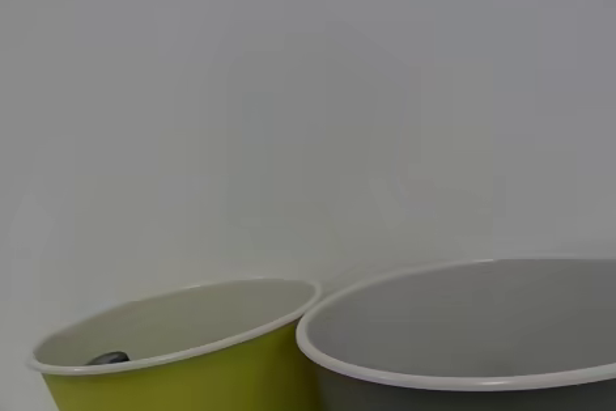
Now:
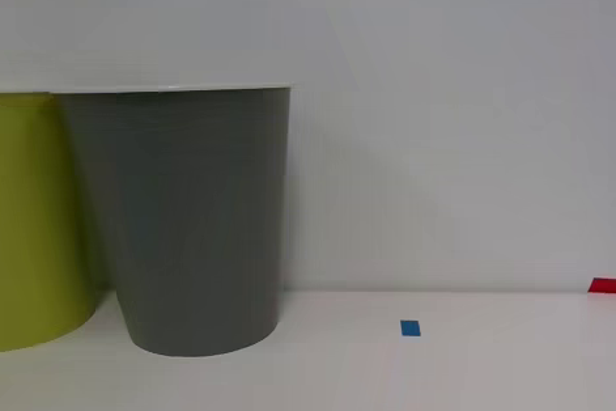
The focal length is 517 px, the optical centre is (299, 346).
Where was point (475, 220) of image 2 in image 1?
out of view
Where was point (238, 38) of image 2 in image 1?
[569, 193]
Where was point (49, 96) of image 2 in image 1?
[293, 326]
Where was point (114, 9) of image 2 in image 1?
[377, 176]
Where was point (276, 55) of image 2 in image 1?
out of view
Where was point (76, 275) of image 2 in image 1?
out of view
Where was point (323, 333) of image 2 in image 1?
out of view
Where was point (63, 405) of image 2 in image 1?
out of view
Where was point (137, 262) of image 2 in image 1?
out of view
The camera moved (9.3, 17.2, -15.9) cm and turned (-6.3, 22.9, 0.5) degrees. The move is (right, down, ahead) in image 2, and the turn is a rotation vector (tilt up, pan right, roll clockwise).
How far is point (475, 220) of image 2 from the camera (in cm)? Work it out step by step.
In image 1: out of view, so can't triangulate
Depth ≈ 58.9 cm
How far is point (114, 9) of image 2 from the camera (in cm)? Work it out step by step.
In image 1: (377, 176)
Lens distortion: too large to triangulate
Depth ≈ 49.9 cm
